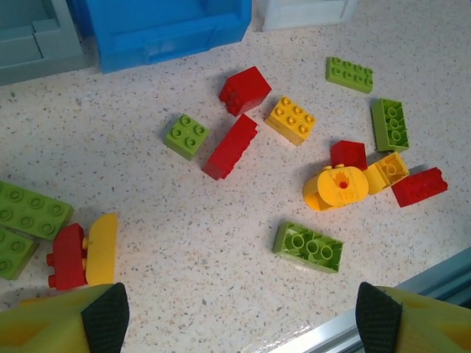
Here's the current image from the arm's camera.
Q1. For someone standing opposite the camera and facing it, is the upturned green brick at (307, 246) to their left or right of the long red brick at (231, 146)?
A1. left

Q2. In the camera image, which one lacks the other on its right side: the long red brick at (231, 146) or the upturned green brick at (307, 246)?
A2. the upturned green brick

Q3. If you convert top-origin pixel y to y-up coordinates using y' = height - y, which has the larger y', the long red brick at (231, 146) or the upturned green brick at (307, 246)?
A3. the long red brick

